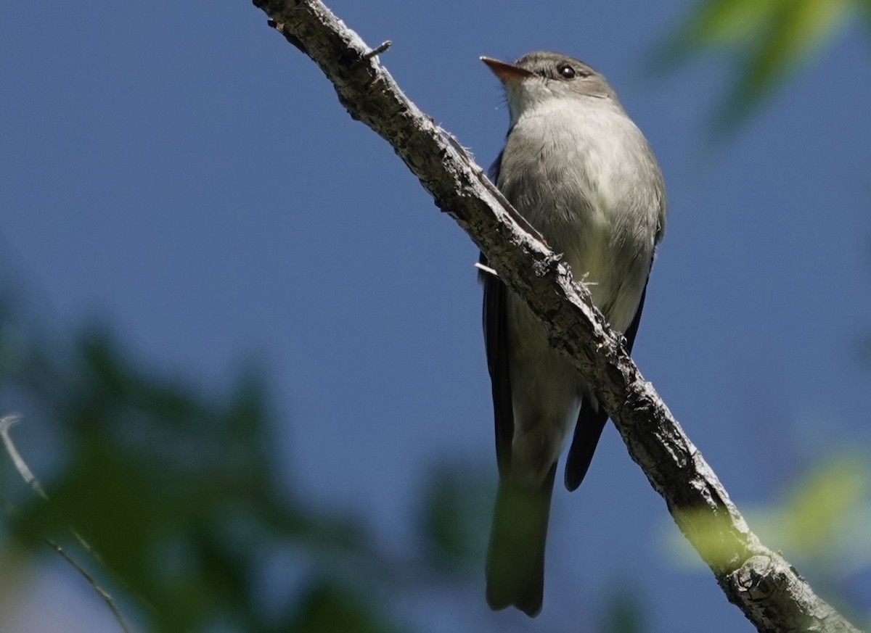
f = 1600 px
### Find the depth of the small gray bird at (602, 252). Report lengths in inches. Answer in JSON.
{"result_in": 14.5}

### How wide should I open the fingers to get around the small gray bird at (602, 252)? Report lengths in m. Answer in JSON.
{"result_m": 0.037}

